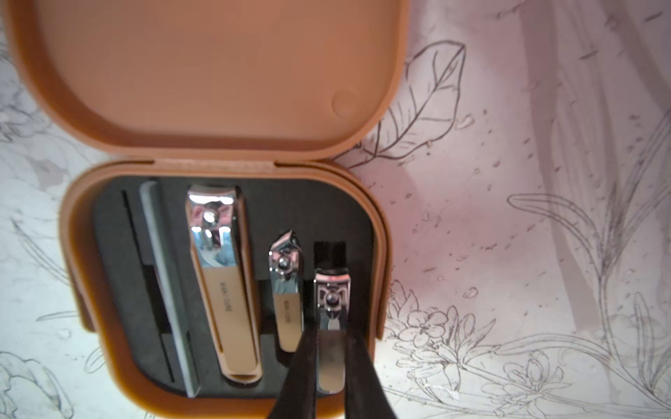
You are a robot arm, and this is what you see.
**What would you say the width of the small clipper at (285, 262) is (centimetres)?**
1.1 centimetres.

**Let me know the depth of the small clipper at (285, 262).
1. 40.8 centimetres
2. 18.6 centimetres
3. 8.5 centimetres**
3. 8.5 centimetres

